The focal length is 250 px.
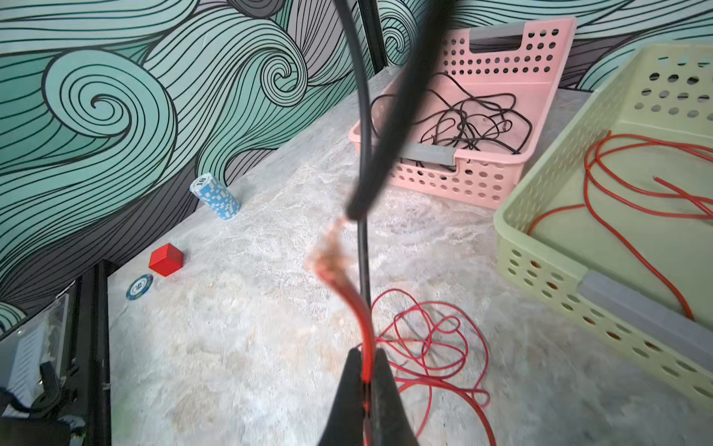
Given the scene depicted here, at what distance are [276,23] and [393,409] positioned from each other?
624 mm

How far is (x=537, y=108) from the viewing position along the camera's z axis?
1.220 ft

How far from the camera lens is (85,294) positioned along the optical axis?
419mm

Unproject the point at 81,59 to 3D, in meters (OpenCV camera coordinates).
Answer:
(-0.408, -0.214, 0.359)

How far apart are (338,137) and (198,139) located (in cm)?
27.3

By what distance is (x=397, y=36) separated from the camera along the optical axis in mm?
601

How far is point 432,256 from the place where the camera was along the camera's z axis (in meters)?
0.283

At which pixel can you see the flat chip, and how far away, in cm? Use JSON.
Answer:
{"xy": [139, 286], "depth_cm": 39.0}

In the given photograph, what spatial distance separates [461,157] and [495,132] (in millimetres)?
167

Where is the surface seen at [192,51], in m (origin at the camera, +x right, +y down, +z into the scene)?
(-0.300, -0.272, 0.432)

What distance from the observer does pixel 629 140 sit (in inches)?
11.63

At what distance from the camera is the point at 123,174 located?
43.7cm

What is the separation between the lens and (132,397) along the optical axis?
0.283 m

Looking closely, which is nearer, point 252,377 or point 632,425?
point 632,425

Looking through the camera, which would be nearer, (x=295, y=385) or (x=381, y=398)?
(x=381, y=398)

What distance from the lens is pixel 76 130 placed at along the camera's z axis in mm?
382

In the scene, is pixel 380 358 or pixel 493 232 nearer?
pixel 380 358

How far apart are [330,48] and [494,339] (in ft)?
2.076
